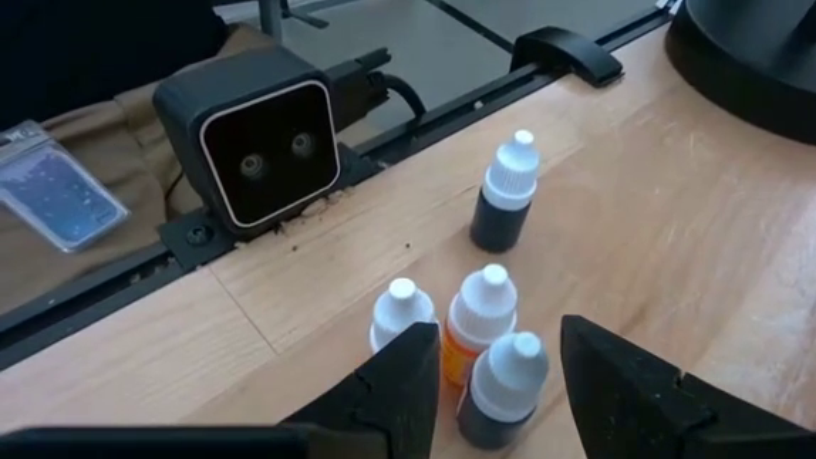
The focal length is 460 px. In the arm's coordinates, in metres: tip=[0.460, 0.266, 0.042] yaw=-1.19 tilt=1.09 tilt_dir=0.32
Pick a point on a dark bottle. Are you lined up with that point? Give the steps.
Dark bottle: at (506, 390)
Where the gripper would land, going straight down: (501, 335)
Offset right in the image ≈ 0.002 m
Offset up in the image ≈ -0.012 m
Image right, in the arm's axes = (cos(yaw), sin(yaw)) = (cos(-1.19), sin(-1.19)) = (0.372, -0.928)
Image up, in the arm's axes = (-sin(yaw), cos(yaw)) = (0.928, 0.372)
Move = offset right · image right + offset up · image up = 0.002 · (0.372, -0.928) + (-0.012) · (0.928, 0.372) = (-0.010, -0.006) m
Target = tip + move = (0.460, 0.266) + (-0.010, -0.006) = (0.450, 0.260) m
Length of the move = √((-0.010)² + (-0.006)²) = 0.012 m
Lined up (within 0.02 m)? 0.012 < 0.02, so yes
